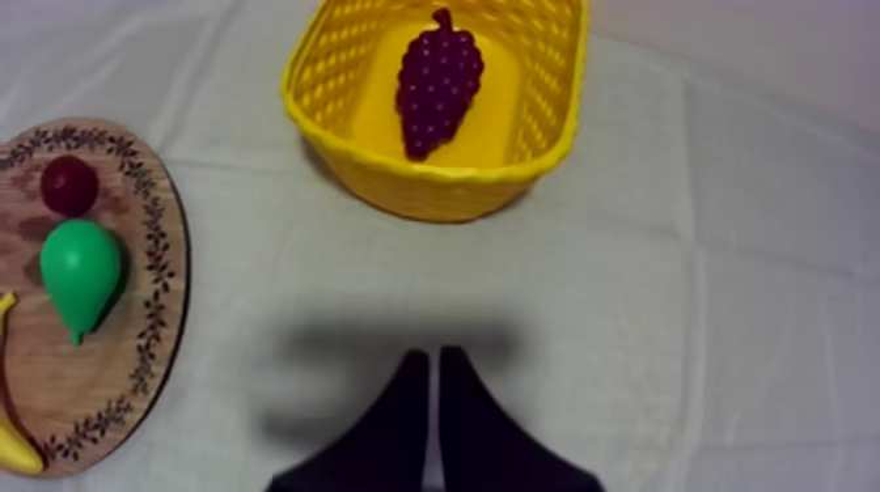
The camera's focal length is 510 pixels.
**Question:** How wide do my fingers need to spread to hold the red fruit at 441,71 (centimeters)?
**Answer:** 5.9

